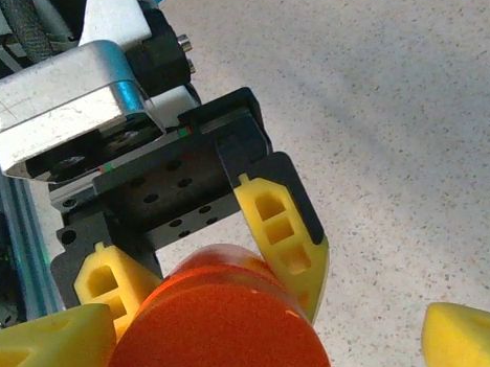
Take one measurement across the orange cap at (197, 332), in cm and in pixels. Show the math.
Real size: about 3.9 cm
Edges: (127, 332), (314, 332)
Size in the image = 314 - 127 = 187 px
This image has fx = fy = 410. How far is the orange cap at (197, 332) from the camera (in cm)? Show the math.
Distance = focal length * real size / size in the image = 410 * 3.9 / 187 = 8.6 cm
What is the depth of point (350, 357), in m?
0.327
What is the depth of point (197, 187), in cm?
18.8
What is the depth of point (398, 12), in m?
0.461
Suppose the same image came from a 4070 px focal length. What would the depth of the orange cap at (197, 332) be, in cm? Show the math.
Distance = focal length * real size / size in the image = 4070 * 3.9 / 187 = 84.9 cm
